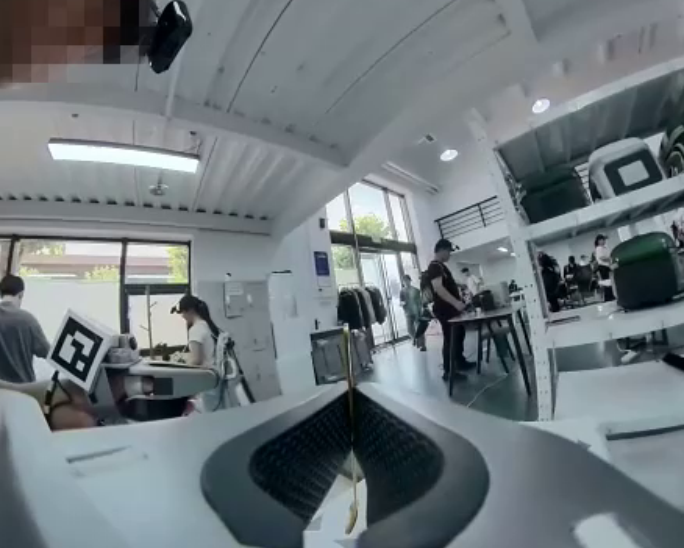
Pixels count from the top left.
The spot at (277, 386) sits 2.81 metres from the camera.
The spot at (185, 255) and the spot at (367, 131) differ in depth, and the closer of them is the spot at (367, 131).
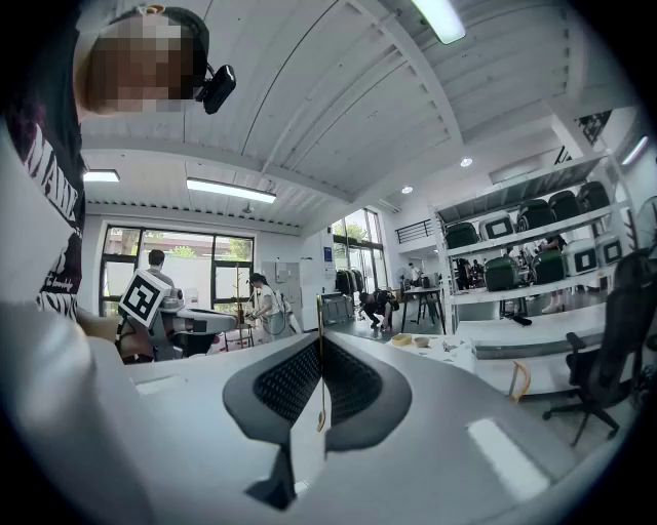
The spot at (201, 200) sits 2.25 metres from the camera.
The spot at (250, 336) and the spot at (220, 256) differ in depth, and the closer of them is the spot at (250, 336).
